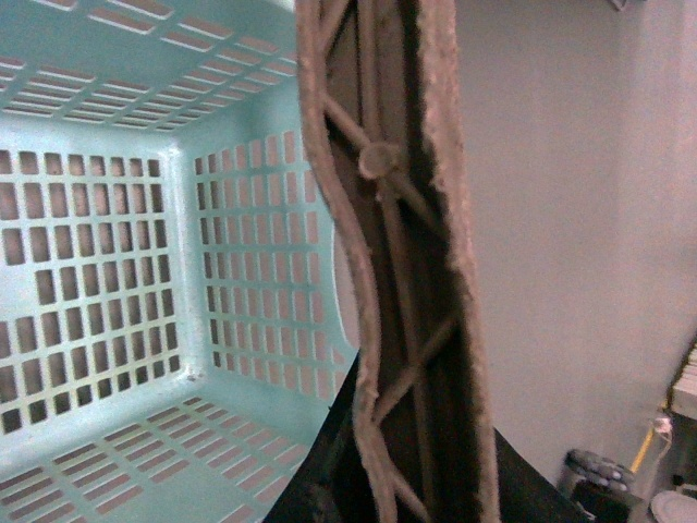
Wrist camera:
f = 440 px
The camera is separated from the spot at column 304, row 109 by 3 inches.
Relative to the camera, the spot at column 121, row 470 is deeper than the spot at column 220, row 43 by 3 inches.
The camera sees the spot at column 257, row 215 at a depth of 12 inches.
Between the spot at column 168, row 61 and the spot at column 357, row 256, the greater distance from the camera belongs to the spot at column 168, row 61.
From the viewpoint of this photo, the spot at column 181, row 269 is 14 inches away.
